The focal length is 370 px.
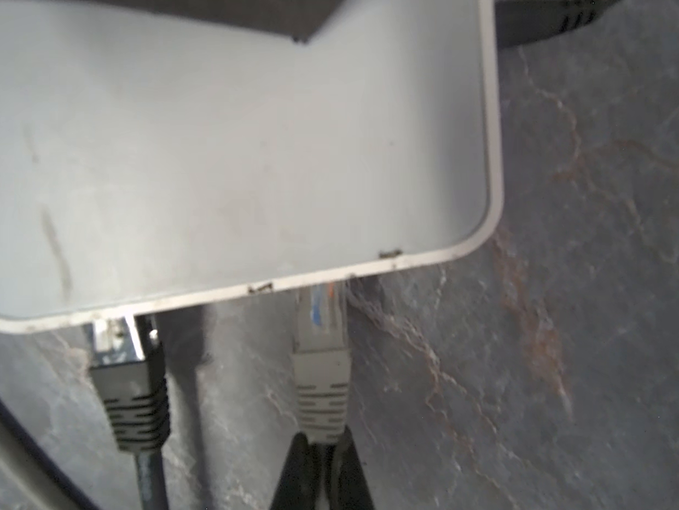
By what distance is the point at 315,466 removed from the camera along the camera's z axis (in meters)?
0.083

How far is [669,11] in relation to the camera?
9.2 cm

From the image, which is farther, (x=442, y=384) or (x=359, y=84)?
(x=442, y=384)

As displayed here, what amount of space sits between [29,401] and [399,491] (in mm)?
110

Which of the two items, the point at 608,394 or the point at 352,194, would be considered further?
the point at 608,394

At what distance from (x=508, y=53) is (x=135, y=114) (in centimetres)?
8.4

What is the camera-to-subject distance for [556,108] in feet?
0.310

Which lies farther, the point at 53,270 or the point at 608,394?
the point at 608,394

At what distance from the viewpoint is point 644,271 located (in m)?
0.110

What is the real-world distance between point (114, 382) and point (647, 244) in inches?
5.51

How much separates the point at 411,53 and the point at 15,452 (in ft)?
0.452

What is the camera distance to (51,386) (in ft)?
0.315

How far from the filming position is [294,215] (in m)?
0.071

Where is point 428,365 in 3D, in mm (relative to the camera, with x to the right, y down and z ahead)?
(25, 30, 109)

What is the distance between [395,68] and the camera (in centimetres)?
6.7

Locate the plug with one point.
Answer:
(320, 366)

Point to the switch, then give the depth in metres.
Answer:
(185, 155), 0.066 metres

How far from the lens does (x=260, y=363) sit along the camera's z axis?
10.2 cm

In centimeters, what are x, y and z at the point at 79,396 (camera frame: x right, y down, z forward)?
(-7.1, 3.6, 9.8)
